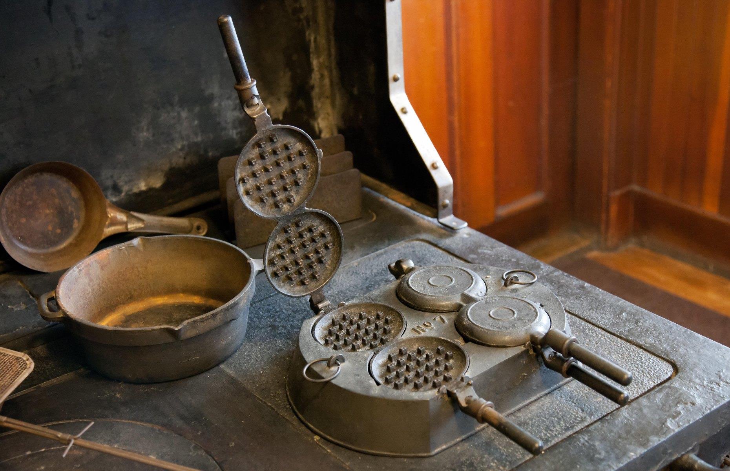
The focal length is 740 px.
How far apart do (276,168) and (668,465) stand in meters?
0.71

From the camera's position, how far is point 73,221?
5.13ft

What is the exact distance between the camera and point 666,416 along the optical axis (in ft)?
3.38

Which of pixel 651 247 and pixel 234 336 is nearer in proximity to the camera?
pixel 234 336

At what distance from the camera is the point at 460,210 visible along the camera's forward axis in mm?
2330

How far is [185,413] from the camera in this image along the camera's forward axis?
3.68 feet

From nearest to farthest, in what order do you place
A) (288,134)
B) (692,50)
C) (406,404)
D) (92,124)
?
1. (406,404)
2. (288,134)
3. (92,124)
4. (692,50)

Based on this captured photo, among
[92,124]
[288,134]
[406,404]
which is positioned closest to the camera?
[406,404]

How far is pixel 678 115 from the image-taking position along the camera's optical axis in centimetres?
235

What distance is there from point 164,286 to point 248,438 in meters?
0.44

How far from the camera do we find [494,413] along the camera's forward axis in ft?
3.05

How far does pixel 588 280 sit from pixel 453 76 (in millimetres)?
872

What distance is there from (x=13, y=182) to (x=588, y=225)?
6.25 ft

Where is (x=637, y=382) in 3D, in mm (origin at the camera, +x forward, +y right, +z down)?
(1100, 406, 218)

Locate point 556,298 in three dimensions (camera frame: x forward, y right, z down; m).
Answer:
(1.18, 0.31, 0.10)

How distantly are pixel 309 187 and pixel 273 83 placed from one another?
0.71 meters

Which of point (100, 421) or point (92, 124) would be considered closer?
point (100, 421)

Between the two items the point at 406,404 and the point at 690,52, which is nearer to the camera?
the point at 406,404

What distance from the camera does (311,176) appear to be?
3.91 ft

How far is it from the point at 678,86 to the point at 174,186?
158cm

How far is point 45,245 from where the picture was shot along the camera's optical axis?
154 cm

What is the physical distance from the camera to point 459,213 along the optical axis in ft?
7.64

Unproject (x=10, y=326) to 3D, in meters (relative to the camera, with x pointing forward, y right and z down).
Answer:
(1.34, -0.64, 0.17)
